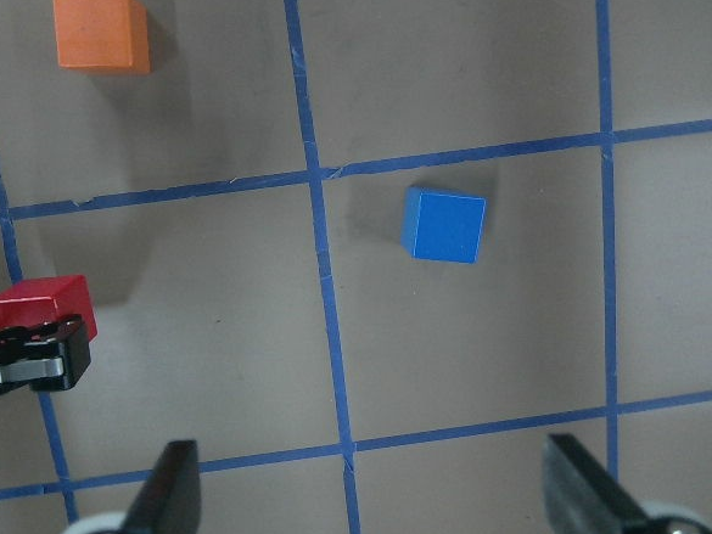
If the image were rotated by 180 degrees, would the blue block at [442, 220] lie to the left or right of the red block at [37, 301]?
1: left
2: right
1
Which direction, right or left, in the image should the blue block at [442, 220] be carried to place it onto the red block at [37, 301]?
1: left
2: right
1
